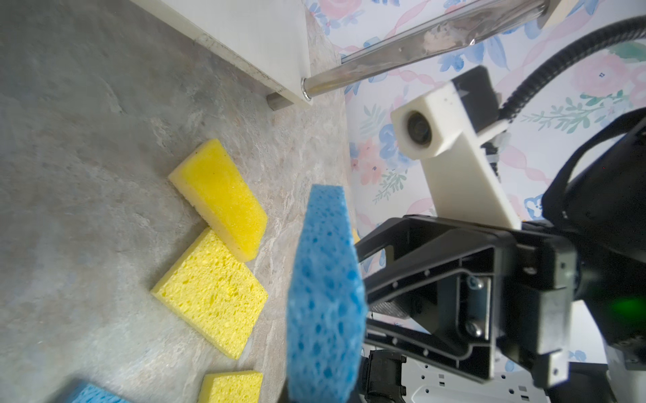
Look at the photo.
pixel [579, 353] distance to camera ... 53.5 centimeters
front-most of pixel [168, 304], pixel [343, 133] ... pixel [168, 304]
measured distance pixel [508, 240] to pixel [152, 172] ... 26.2 centimeters
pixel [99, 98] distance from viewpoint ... 17.4 centimeters
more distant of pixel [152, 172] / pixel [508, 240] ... pixel [152, 172]
